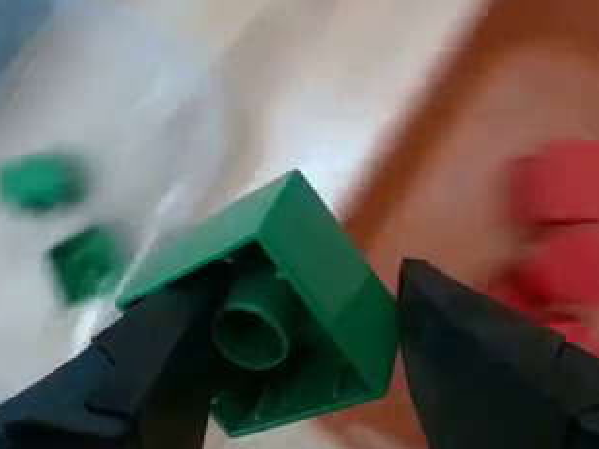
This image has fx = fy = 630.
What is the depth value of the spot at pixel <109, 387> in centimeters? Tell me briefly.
About 6.4 centimetres.

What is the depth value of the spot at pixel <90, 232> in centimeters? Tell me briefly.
About 30.9 centimetres.

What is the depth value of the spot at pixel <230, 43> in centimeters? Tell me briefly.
About 32.6 centimetres.

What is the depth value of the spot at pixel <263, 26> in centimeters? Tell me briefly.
About 32.4 centimetres.

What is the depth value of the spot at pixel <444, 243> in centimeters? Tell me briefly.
About 30.7 centimetres.

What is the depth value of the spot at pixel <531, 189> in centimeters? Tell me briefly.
About 25.1 centimetres.

